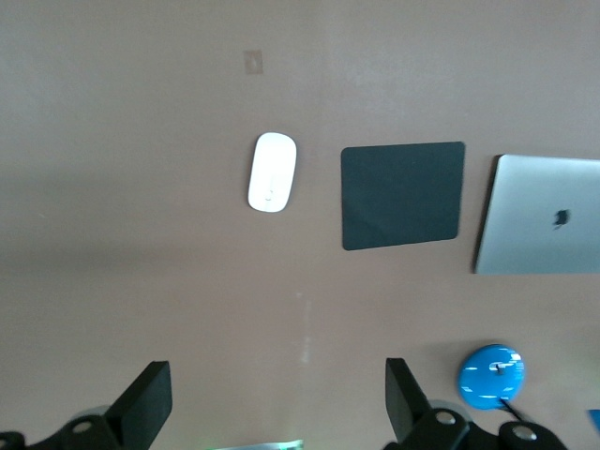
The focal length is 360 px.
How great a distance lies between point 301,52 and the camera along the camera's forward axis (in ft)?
1.612

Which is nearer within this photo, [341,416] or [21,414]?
[21,414]

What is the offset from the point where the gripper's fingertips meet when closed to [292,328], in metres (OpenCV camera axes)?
(-0.006, 0.103, 0.441)

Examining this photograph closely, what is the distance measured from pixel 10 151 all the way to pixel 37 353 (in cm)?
29.3

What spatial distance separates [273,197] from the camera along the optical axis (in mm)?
523

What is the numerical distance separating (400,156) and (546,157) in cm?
26.7

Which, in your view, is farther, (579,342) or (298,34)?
(579,342)

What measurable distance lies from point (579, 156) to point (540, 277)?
0.228m

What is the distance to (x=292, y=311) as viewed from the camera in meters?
0.596

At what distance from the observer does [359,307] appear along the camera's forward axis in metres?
0.620

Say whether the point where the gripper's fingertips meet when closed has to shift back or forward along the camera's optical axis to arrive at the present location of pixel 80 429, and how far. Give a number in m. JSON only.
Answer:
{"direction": "back", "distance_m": 0.063}

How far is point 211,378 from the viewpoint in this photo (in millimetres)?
600

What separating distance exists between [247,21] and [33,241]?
41.1 cm

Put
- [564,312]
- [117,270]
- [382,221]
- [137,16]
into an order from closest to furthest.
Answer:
1. [137,16]
2. [117,270]
3. [382,221]
4. [564,312]

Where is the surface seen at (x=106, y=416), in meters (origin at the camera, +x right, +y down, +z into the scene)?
(-0.063, 0.060, 0.115)

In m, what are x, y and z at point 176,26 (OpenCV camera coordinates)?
(-0.159, -0.255, 0.454)

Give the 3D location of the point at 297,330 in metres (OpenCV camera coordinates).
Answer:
(-0.009, 0.170, 0.608)

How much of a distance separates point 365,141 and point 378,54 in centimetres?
12.0

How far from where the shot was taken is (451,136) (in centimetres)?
56.7

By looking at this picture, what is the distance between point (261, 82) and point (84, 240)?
327 millimetres

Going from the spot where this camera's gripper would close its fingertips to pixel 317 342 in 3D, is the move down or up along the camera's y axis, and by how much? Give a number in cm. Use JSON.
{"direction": "down", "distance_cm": 13.2}

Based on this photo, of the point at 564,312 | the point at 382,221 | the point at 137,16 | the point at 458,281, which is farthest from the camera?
the point at 564,312

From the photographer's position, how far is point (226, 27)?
46.5 centimetres

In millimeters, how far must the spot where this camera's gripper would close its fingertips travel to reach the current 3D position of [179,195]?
399

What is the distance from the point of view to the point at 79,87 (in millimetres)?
450

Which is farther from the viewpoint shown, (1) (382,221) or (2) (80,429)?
(1) (382,221)

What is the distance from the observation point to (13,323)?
0.513 metres
